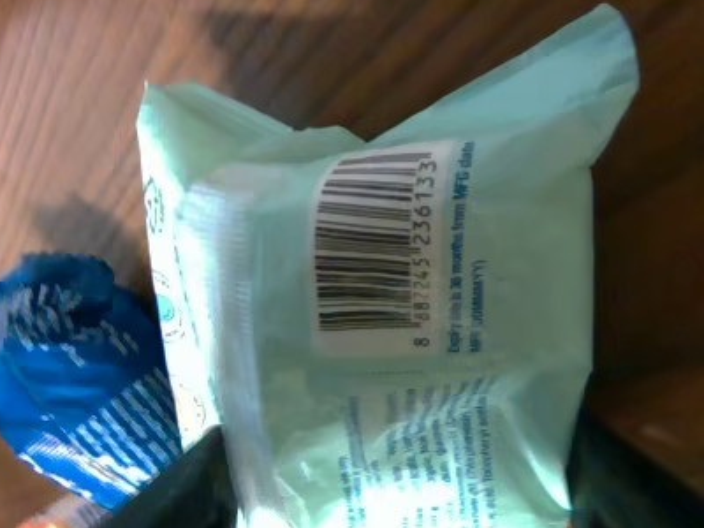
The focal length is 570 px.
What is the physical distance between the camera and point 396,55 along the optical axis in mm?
93

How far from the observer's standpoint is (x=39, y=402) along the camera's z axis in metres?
0.141

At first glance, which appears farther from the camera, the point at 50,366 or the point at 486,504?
the point at 50,366

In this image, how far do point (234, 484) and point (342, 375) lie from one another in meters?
0.029

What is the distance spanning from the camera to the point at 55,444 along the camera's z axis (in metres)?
0.141

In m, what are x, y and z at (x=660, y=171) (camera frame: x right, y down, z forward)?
(0.041, -0.012, 0.074)

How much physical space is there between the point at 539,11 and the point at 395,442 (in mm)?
62

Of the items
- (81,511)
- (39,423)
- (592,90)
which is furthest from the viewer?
(81,511)

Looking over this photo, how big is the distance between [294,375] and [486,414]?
0.085ft

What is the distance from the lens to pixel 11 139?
18.6cm

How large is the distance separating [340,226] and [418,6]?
4.1cm

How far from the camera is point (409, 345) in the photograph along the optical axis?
7.3 cm

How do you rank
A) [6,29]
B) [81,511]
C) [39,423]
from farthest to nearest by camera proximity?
1. [81,511]
2. [6,29]
3. [39,423]

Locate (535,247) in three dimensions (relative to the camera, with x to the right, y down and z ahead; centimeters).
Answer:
(2.3, -0.2, 6.9)

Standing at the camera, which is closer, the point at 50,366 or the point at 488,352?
the point at 488,352

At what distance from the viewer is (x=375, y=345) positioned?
0.074m

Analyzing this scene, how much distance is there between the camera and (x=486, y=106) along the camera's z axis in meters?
0.077

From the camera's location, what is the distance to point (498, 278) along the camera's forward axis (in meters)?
0.070

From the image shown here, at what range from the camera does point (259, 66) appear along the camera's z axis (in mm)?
112

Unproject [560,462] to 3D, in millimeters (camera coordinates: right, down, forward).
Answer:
(29, 27, 77)

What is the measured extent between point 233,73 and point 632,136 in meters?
0.078

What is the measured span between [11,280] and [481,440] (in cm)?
13.7

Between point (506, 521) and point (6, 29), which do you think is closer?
point (506, 521)
